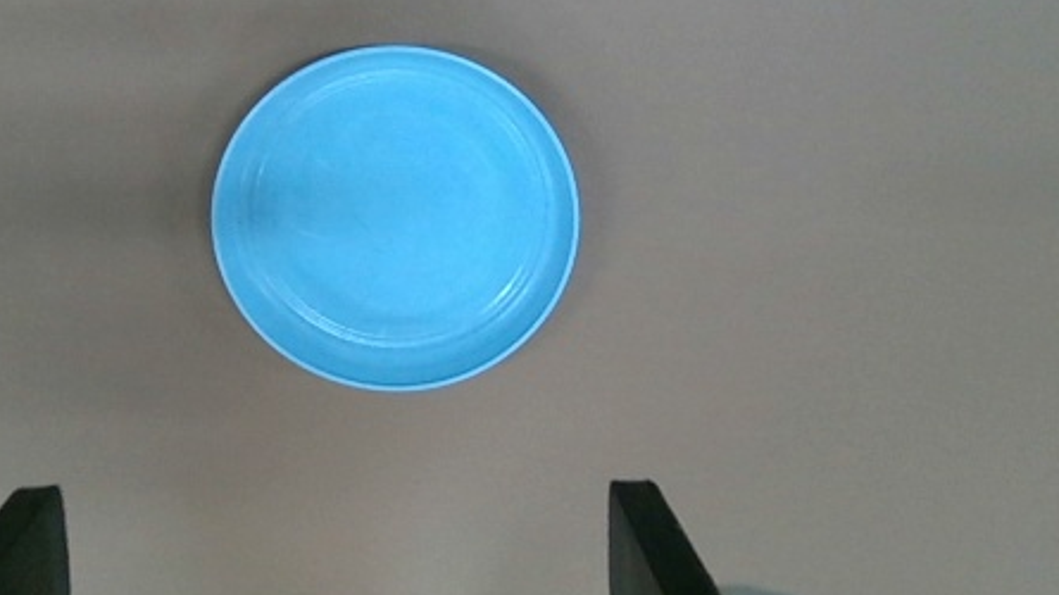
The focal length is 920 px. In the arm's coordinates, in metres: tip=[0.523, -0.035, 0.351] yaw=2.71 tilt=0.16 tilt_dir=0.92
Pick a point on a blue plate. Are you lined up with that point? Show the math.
Blue plate: at (396, 196)
Where the gripper would land: (392, 103)
Error right in the image: about 0.001 m
Error up in the image: about -0.052 m
Image right, in the arm's axes = (cos(yaw), sin(yaw)) = (cos(2.71), sin(2.71)) = (-0.908, 0.418)
Image up, in the arm's axes = (-sin(yaw), cos(yaw)) = (-0.418, -0.908)
Move = error right * image right + error up * image up = 0.001 * (-0.908, 0.418) + (-0.052) * (-0.418, -0.908) = (0.021, 0.048) m
New position = tip + move = (0.523, -0.035) + (0.021, 0.048) = (0.544, 0.013) m
Distance to move = sqrt(0.021^2 + 0.048^2) = 0.052 m
Lined up (within 0.02 m)? 0.052 >= 0.02, so no
